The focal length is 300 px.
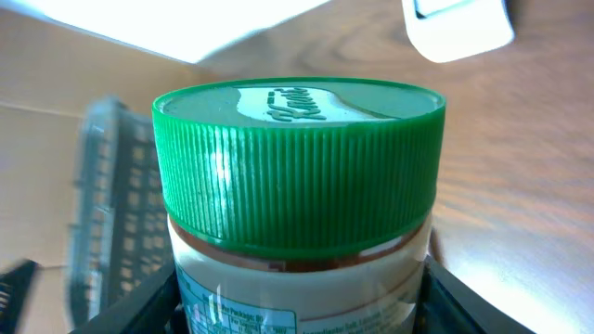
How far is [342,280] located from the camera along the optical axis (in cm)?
6.1

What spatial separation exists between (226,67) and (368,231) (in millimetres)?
781

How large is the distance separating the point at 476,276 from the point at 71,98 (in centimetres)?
93.2

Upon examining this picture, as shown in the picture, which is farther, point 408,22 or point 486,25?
point 408,22

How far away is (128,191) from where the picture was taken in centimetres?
45.9

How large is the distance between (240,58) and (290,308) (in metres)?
0.733

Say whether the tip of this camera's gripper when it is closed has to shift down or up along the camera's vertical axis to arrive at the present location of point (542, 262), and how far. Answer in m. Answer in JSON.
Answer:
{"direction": "down", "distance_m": 0.059}

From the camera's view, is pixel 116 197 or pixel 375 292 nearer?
pixel 375 292

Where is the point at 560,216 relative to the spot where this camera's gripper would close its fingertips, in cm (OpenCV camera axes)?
(25.3, 1.4, 18.8)

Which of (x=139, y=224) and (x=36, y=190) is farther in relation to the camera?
(x=36, y=190)

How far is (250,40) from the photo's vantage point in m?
0.703

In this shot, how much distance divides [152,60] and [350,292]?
98.1cm

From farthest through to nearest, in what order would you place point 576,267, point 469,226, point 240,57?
point 240,57
point 469,226
point 576,267

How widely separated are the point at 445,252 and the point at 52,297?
927 millimetres

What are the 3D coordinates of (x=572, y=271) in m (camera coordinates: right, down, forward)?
(0.255, 0.097, 0.274)

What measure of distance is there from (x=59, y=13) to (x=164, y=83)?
0.929 feet

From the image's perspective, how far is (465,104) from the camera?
353 millimetres

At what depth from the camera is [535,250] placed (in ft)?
0.968

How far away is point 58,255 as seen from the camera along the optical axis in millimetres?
762

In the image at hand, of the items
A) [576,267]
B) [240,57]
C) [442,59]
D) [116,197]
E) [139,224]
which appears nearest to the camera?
[576,267]

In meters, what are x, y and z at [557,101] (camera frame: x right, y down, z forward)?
(0.258, -0.063, 0.292)

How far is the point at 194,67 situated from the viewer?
0.916 metres

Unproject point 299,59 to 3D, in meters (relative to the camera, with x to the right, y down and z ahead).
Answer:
(0.010, -0.201, 0.571)

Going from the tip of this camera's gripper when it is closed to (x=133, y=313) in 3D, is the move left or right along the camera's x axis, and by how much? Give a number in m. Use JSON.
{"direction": "left", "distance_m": 0.032}

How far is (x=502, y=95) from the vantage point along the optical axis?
0.325 metres

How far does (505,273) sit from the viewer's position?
31.1 cm

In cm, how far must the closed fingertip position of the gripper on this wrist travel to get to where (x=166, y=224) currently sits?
47.6
